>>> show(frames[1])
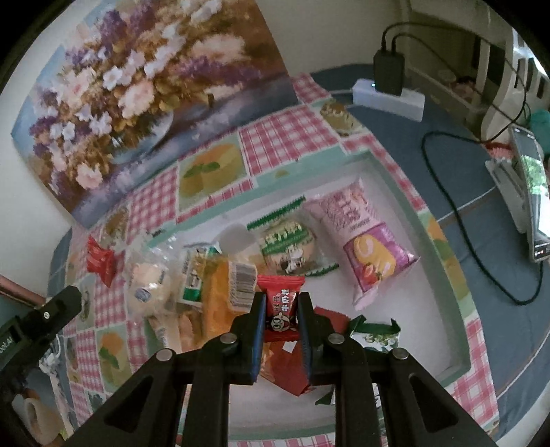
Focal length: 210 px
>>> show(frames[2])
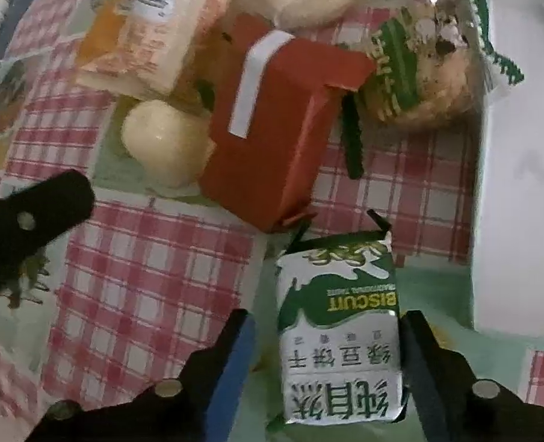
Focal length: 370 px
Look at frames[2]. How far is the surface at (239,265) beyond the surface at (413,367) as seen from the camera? 66 mm.
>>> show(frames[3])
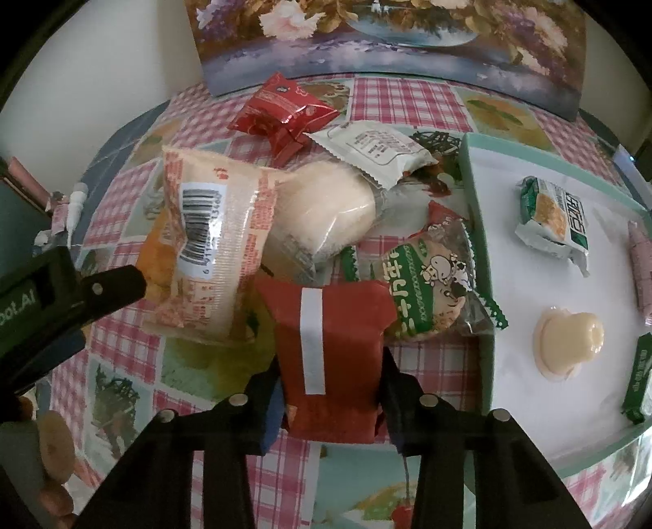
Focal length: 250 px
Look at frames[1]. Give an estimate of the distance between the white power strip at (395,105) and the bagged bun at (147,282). 375 mm.
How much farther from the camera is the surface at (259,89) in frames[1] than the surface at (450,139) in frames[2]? 136 mm.
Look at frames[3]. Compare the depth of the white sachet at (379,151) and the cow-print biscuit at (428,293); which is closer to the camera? The cow-print biscuit.
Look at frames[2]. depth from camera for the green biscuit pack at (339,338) 113 mm.
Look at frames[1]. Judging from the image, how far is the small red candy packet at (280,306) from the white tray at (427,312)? 134 mm.
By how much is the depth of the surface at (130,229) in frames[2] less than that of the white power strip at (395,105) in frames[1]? 42 mm.
